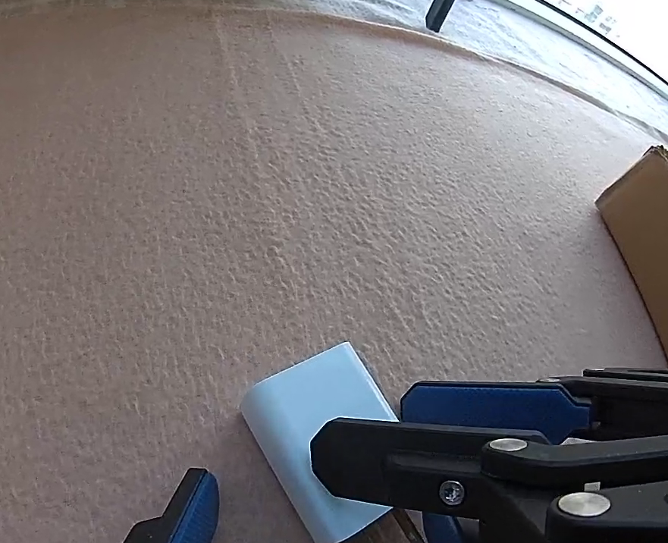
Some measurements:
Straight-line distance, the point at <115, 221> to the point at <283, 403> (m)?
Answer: I get 0.088 m.
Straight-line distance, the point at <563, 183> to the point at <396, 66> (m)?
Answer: I get 0.131 m.
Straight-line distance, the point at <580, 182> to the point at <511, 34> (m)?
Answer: I get 0.247 m.
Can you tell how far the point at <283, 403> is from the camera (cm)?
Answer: 11.7 cm or so.
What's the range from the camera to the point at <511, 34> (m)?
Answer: Roughly 0.440 m.
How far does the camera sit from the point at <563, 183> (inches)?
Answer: Looks like 11.1 in.
